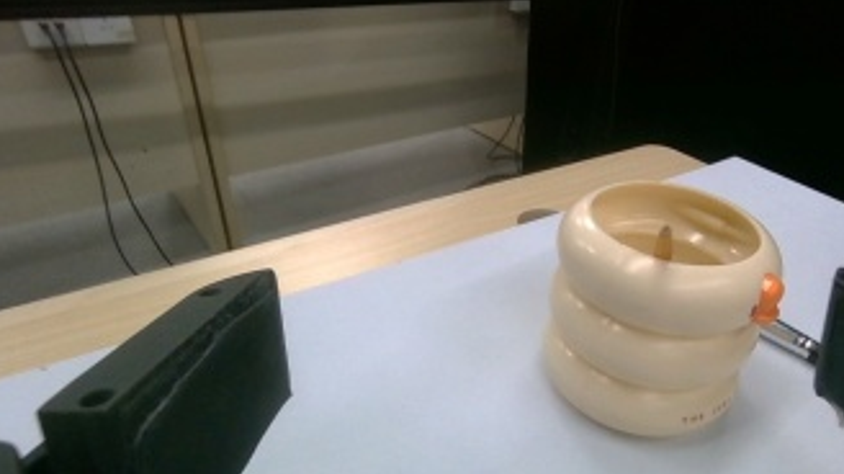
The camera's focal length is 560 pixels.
In this picture, how far from the camera is the cream holder @ (665, 284)? Answer in metres. Leave out the unit. 0.224
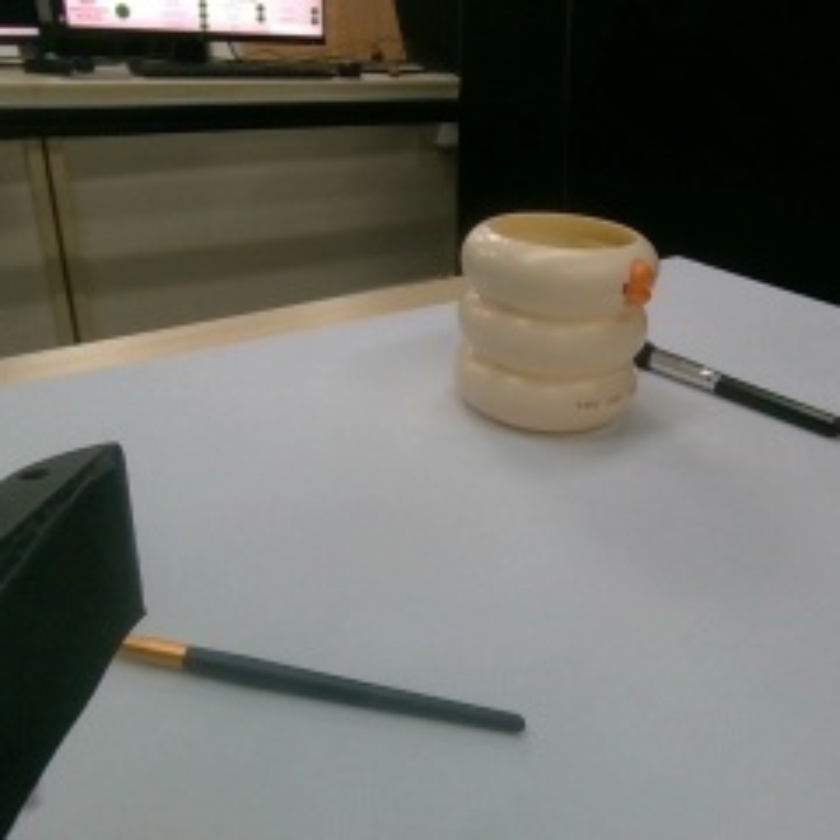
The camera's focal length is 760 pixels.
In this picture, how far from the camera is the cream holder @ (558, 267)? Answer in metres. Leave out the unit. 0.360
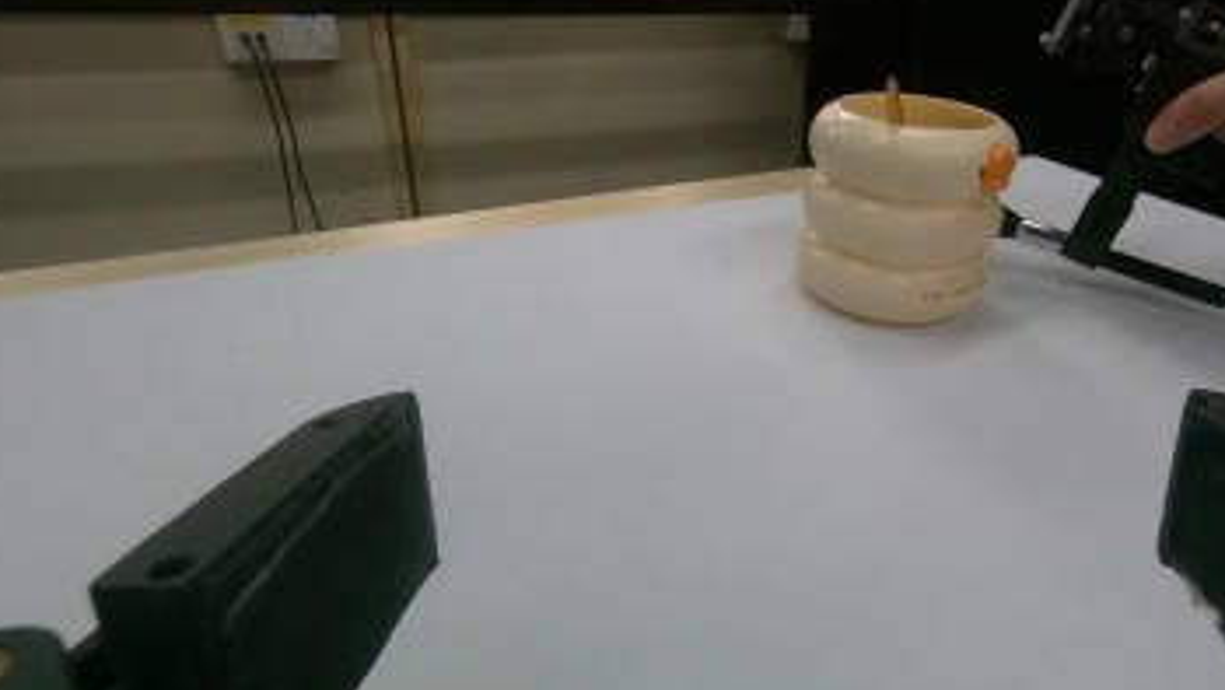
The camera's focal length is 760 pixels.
In this picture, how far from the camera is the cream holder @ (904, 183)? Answer in metres. Leave out the unit. 0.349
